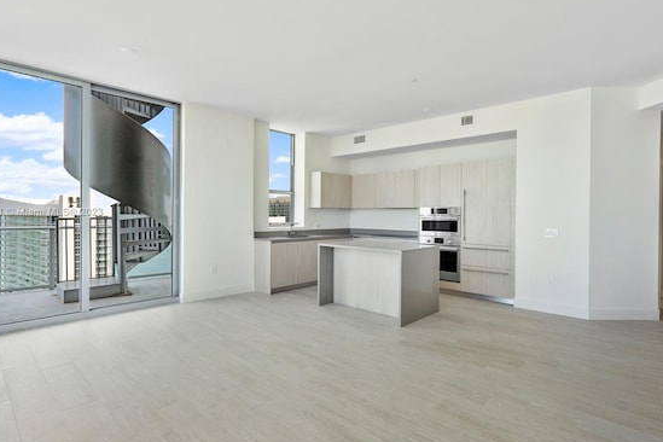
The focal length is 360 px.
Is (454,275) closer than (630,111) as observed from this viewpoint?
No

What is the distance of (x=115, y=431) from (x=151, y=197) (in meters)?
3.61

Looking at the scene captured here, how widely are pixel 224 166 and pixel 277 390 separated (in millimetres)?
3874

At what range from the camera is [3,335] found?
3.87 meters

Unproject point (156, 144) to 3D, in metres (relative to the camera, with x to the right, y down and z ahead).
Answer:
(-2.51, -1.10, 5.17)

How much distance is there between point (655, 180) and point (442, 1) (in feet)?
12.5

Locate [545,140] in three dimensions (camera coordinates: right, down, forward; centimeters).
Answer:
(288, -108, 480)

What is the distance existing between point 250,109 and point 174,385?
407cm

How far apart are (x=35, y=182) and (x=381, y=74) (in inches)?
164

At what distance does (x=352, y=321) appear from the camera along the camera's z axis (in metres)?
4.39

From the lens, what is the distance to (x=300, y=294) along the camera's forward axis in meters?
5.88

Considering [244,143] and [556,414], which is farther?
[244,143]

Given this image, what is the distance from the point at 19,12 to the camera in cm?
284

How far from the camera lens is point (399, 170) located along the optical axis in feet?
22.6

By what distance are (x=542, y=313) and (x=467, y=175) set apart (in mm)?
2226

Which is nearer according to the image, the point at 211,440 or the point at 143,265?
the point at 211,440

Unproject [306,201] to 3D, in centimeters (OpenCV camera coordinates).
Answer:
(-50, -40, 712)

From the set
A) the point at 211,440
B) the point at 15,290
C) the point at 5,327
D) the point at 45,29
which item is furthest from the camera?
the point at 15,290

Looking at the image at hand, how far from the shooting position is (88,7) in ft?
8.96

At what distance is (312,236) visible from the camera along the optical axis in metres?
6.91

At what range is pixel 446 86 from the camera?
14.5 feet

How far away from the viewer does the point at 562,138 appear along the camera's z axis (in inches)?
184

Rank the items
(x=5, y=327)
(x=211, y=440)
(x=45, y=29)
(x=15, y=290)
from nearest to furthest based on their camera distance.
(x=211, y=440) → (x=45, y=29) → (x=5, y=327) → (x=15, y=290)
